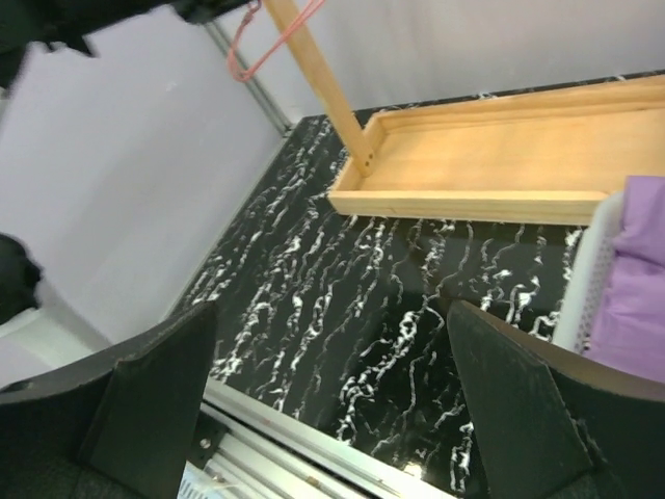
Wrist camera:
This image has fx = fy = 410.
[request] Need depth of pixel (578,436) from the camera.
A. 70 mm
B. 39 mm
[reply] A
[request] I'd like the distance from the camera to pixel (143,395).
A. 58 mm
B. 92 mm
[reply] B
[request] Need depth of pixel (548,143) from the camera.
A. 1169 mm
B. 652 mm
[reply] B
